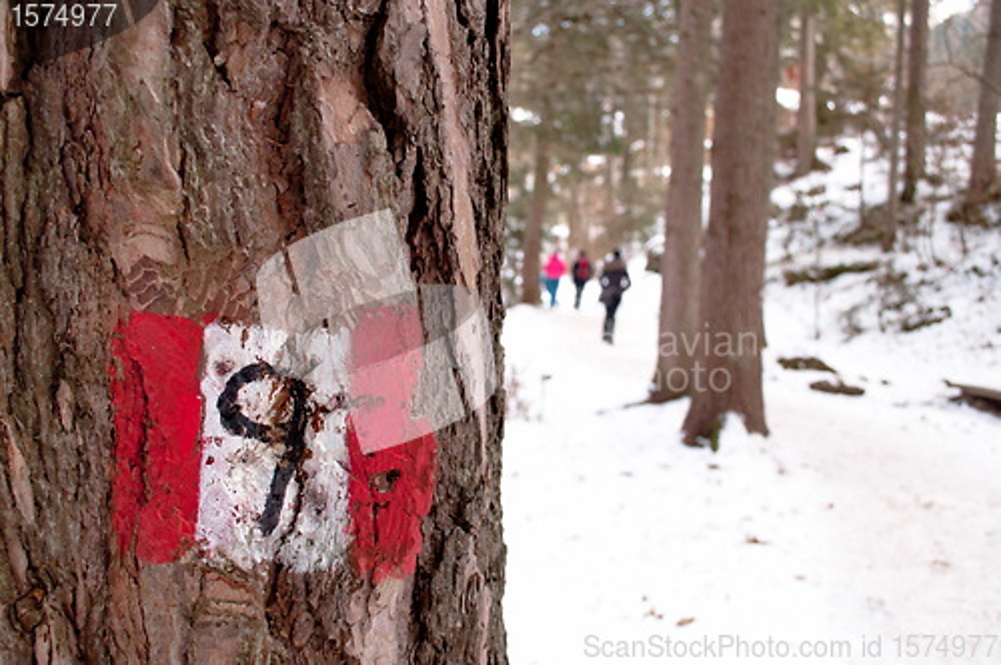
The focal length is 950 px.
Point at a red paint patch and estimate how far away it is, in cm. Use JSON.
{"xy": [157, 435], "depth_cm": 53.5}
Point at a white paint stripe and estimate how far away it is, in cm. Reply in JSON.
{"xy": [261, 459], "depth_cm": 53.9}
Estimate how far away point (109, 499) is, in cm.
53.7
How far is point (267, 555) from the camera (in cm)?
54.0
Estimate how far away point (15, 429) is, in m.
0.534
